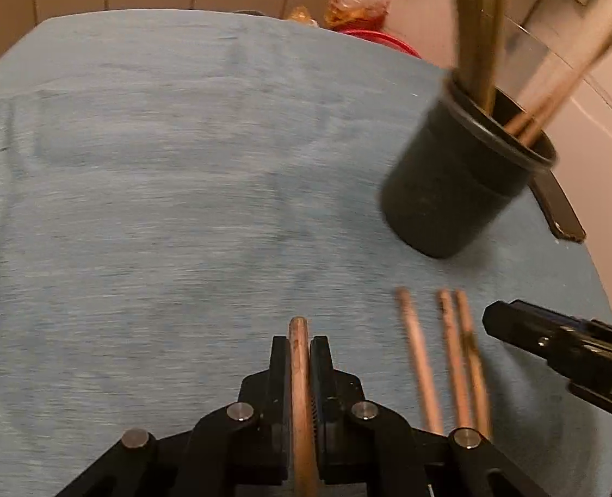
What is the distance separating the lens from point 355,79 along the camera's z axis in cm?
33.1

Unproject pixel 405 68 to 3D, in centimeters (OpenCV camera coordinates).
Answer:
(14.1, -25.3, 40.5)

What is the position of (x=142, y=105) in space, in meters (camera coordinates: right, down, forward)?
(-0.123, -0.111, 0.217)

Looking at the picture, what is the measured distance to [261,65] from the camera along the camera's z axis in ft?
0.959

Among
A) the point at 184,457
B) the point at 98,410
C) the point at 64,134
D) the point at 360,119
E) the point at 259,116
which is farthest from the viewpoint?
the point at 360,119

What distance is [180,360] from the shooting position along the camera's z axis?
0.443 feet

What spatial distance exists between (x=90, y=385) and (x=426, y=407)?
163 mm

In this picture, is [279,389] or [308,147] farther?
[308,147]

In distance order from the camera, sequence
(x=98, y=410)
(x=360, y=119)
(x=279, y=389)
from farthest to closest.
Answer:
(x=360, y=119) > (x=98, y=410) > (x=279, y=389)

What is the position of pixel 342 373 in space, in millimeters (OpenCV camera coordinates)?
(11, 37, 95)

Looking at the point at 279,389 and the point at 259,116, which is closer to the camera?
the point at 279,389

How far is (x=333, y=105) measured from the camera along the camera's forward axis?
283 mm

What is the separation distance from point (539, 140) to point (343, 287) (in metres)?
0.154

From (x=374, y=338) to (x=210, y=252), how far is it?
97mm

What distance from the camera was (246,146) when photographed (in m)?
0.220

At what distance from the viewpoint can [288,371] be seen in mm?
101

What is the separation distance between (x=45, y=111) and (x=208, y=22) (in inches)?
9.28

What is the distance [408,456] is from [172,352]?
0.365ft

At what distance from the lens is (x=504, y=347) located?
19.4cm

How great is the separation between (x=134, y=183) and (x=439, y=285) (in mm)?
201

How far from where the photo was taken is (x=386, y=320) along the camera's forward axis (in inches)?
7.02

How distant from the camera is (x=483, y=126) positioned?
0.458 feet
